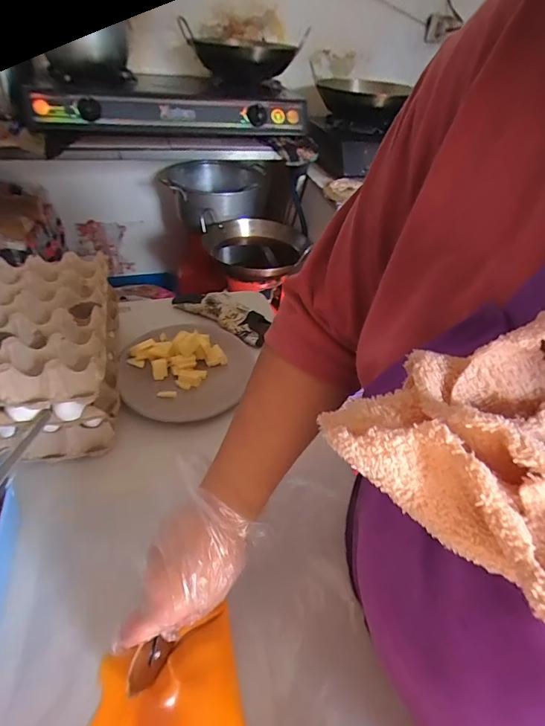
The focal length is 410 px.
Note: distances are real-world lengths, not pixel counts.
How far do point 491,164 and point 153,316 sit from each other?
2.063ft

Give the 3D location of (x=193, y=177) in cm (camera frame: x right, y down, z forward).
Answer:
(-29.1, -68.8, 153.1)

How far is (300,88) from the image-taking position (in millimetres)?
1381

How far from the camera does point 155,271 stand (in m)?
1.768

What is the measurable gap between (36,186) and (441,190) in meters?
1.404

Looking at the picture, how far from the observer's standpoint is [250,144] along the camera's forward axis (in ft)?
3.693

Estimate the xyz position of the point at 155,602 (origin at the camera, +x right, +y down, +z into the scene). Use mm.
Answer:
(-88, 182, 313)

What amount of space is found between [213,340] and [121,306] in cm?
20.3

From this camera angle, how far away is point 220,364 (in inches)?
25.72

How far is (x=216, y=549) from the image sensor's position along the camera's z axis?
314 millimetres

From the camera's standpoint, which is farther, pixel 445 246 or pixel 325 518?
pixel 325 518

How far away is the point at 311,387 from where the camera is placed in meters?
0.340

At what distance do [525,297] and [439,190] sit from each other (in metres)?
0.075

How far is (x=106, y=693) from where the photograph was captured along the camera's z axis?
34.6cm

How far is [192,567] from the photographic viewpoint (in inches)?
12.36

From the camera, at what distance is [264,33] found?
131.3 centimetres

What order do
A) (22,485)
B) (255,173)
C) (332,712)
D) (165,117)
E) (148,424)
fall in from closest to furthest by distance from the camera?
(332,712), (22,485), (148,424), (165,117), (255,173)

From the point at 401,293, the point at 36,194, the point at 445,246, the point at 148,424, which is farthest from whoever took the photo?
the point at 36,194

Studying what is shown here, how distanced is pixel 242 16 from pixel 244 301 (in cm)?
82.9

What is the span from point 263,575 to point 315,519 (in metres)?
0.088

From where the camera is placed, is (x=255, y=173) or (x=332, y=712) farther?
(x=255, y=173)

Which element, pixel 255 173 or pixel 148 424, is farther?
pixel 255 173

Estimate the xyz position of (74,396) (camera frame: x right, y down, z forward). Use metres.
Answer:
(-0.223, 0.037, 0.465)
